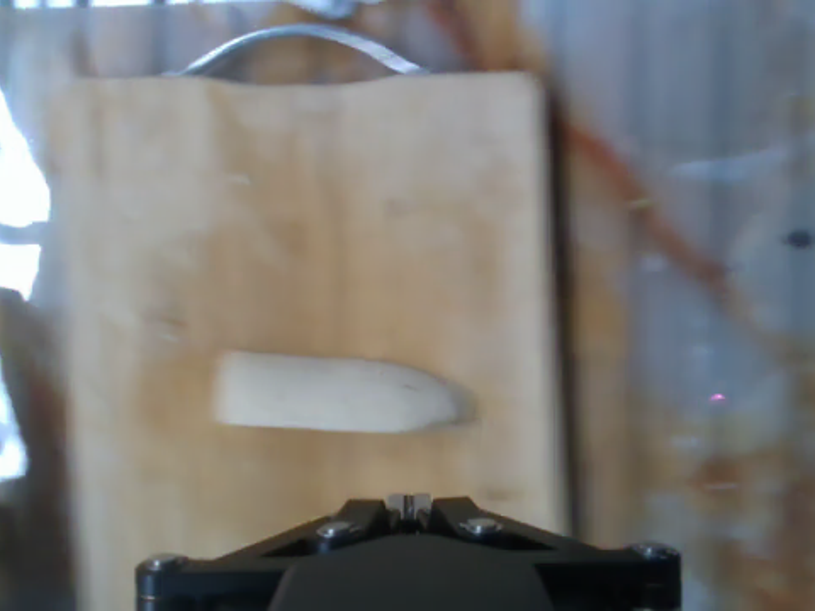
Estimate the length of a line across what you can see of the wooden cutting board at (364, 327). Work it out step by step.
Physical size ≈ 23.6 cm
Edges: (69, 347), (551, 315)
Size in pixels = √((551 − 69)² + (347 − 315)²) = 483 px
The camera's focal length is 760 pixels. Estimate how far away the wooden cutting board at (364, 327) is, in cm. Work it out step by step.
Distance from the camera = focal length × physical size / size in pixels = 760 × 23.6 / 483 = 37.1 cm
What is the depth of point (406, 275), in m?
0.369
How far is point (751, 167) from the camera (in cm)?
38.2
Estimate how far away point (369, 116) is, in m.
0.369
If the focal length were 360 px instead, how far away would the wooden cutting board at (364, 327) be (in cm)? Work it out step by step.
Distance from the camera = focal length × physical size / size in pixels = 360 × 23.6 / 483 = 17.6 cm
